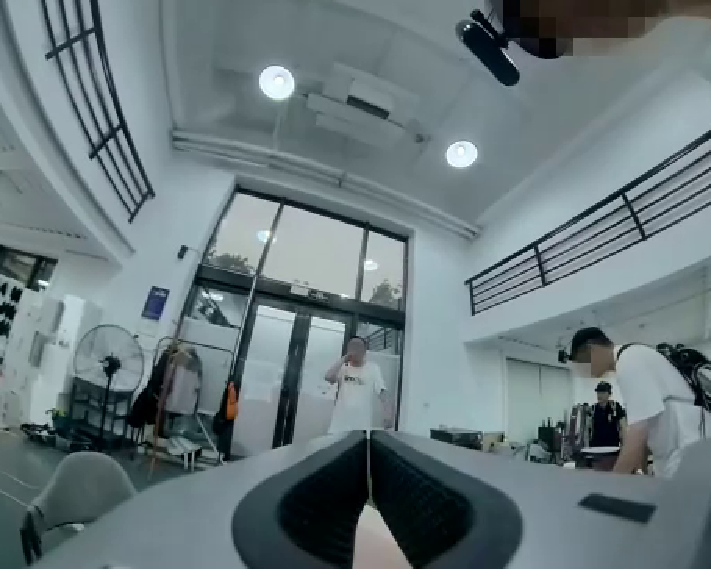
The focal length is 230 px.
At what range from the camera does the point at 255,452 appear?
8.255 feet

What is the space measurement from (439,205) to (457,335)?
2.787 m

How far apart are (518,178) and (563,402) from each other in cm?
538.9

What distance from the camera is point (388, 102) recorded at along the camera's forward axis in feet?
9.631

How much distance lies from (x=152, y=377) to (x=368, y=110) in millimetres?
4206

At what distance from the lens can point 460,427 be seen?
3.258m

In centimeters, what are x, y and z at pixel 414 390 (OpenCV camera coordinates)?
(91.5, 160.8, 331.5)

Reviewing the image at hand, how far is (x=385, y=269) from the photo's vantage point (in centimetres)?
442.9

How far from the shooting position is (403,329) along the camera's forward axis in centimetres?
396.8

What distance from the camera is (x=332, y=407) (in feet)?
10.060

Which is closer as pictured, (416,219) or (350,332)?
(350,332)

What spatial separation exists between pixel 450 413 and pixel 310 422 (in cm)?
225.6

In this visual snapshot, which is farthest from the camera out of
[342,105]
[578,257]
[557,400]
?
[557,400]

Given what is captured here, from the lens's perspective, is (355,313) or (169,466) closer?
(169,466)

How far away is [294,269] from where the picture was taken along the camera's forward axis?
12.541 feet

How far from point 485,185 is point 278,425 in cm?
558.5

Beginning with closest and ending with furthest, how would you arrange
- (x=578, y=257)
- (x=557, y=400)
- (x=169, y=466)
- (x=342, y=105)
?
1. (x=169, y=466)
2. (x=578, y=257)
3. (x=342, y=105)
4. (x=557, y=400)

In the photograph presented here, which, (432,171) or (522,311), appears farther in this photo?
(432,171)

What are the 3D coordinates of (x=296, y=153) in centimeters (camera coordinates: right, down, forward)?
(-113.9, -254.0, 430.2)

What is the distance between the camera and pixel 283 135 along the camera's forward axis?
4.291 meters

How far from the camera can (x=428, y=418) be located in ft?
10.464

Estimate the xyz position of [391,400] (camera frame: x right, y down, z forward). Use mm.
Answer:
(572, 1845, 3430)

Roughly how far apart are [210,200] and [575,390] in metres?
9.376
